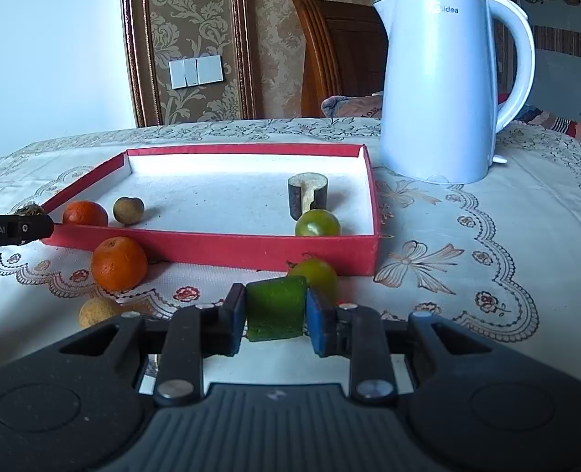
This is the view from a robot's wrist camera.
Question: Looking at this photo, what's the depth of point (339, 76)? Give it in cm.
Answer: 116.8

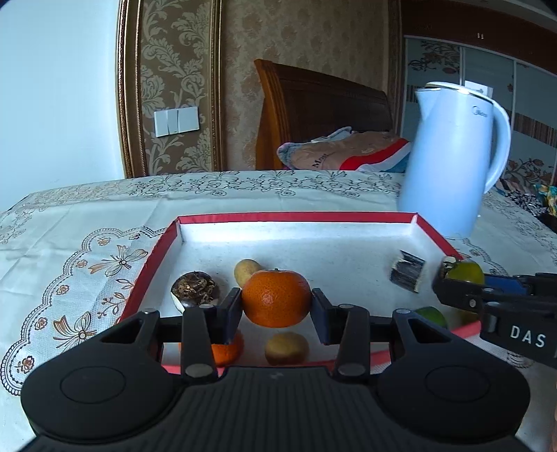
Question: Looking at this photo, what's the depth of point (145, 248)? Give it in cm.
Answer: 29.7

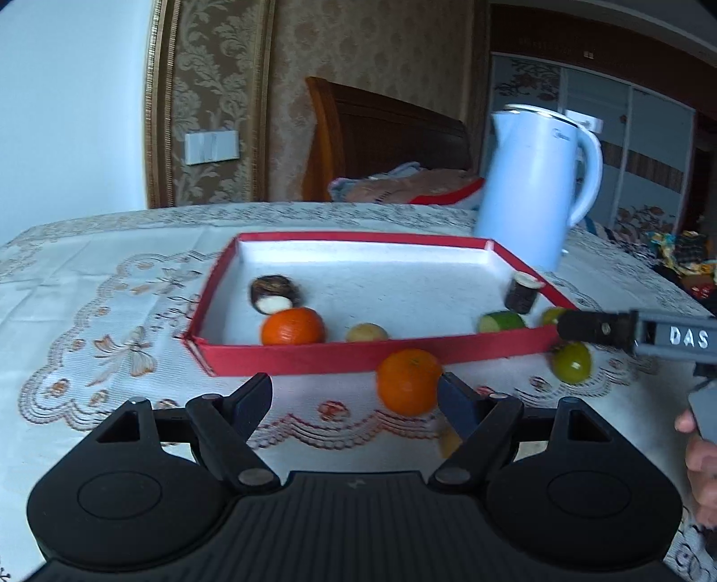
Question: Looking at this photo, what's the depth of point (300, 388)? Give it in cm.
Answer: 20.8

